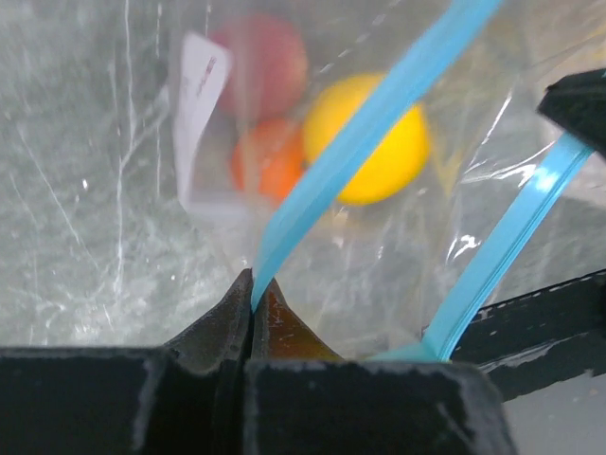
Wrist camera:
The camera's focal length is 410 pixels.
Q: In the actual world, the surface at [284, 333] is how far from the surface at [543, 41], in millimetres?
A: 396 millimetres.
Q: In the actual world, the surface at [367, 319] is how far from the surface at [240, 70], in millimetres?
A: 250 millimetres.
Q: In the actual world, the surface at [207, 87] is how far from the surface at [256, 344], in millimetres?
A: 271 millimetres.
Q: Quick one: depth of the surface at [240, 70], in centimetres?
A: 31.6 centimetres.
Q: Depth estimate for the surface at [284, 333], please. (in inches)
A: 3.5 inches.
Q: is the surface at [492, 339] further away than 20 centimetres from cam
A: Yes.
